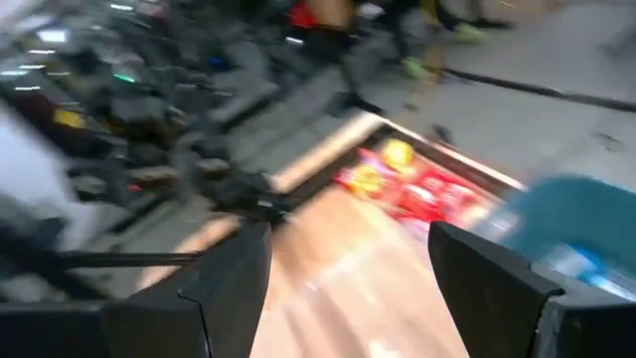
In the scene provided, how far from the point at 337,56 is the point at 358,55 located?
120.6cm

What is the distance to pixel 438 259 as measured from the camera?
0.098 metres

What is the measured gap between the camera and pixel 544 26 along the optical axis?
2466mm

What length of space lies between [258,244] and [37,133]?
3.719 m

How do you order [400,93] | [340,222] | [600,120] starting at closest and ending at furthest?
[340,222], [600,120], [400,93]

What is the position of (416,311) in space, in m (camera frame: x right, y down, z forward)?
(0.131, 0.189, 0.455)

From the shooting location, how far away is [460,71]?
2.537 meters

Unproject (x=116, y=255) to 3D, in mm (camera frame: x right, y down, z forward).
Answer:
(-416, 153, 638)

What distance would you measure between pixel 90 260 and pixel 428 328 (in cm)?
61.6

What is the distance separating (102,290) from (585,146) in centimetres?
197.2

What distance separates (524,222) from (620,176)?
55.71 inches

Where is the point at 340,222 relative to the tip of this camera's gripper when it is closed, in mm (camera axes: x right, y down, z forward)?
(22, 70, 547)

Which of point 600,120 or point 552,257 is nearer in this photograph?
point 552,257

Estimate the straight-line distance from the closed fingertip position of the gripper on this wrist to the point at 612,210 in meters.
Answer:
0.381

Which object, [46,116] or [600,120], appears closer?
[600,120]

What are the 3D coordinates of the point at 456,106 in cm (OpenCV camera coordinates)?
(91.7, -49.6, 222.4)

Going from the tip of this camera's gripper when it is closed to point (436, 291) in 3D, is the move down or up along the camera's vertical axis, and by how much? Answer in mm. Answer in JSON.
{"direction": "down", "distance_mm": 145}

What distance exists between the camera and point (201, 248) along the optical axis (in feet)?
2.638

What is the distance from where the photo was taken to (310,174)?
81.5 centimetres

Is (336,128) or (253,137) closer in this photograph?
(336,128)

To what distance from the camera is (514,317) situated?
6.6cm

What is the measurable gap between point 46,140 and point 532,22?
428.6 cm

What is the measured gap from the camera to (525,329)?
0.063 metres

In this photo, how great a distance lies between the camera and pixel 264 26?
3.353m

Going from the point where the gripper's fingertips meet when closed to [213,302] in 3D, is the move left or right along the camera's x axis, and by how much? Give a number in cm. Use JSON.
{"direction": "left", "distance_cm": 3.2}

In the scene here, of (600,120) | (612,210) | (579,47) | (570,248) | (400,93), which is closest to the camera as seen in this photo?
(612,210)

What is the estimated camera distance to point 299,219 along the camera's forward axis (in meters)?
0.722
